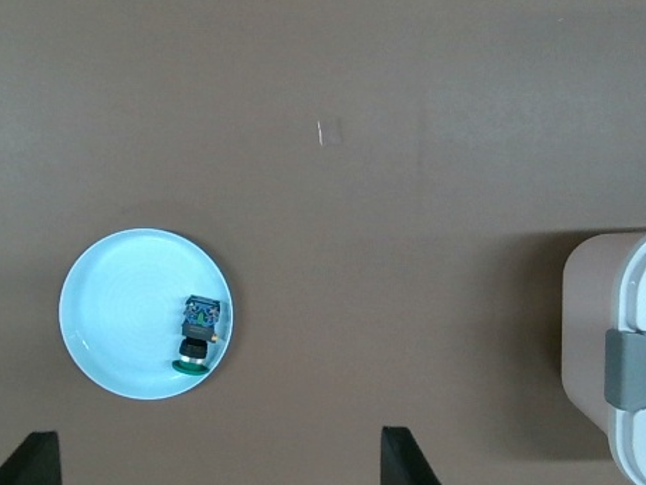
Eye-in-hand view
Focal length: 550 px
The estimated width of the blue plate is 0.183 meters.
